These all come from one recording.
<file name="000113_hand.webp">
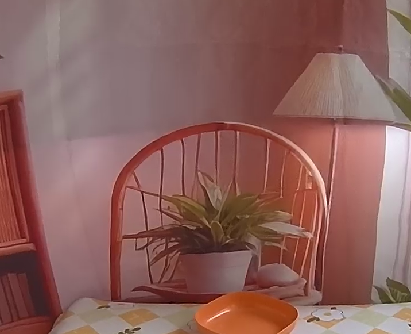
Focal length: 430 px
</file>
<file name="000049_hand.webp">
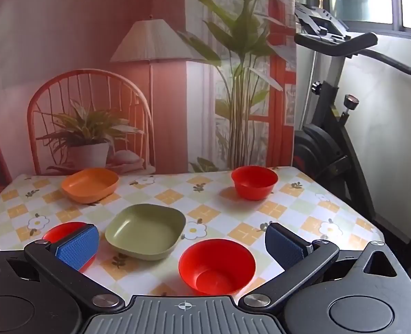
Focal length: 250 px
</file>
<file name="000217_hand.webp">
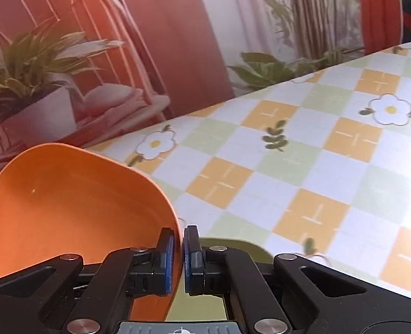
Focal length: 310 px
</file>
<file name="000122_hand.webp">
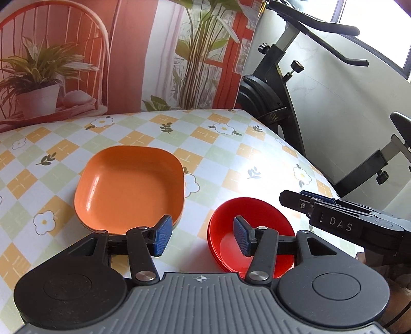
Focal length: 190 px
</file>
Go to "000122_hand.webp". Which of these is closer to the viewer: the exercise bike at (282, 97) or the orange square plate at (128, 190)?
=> the orange square plate
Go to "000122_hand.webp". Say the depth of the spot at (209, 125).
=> 19.6 inches
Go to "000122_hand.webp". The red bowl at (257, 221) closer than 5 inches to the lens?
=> nope
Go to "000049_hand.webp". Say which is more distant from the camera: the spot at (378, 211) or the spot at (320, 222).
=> the spot at (378, 211)
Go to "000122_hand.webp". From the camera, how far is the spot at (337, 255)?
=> 2.4 inches
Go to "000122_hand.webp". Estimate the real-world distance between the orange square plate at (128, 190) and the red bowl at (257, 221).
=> 7.7 inches
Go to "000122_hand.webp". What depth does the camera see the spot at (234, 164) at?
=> 15.7 inches
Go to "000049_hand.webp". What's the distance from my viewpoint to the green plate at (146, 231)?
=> 20.2 inches
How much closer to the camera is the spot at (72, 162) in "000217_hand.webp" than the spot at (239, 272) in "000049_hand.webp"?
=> 8.9 inches
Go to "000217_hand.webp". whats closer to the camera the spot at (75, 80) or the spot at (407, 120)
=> the spot at (407, 120)
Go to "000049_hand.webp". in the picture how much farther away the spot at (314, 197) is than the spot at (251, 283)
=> 9.5 inches
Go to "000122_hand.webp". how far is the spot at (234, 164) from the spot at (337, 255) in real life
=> 13.5 inches
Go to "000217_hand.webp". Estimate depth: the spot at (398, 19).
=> 20.2 inches
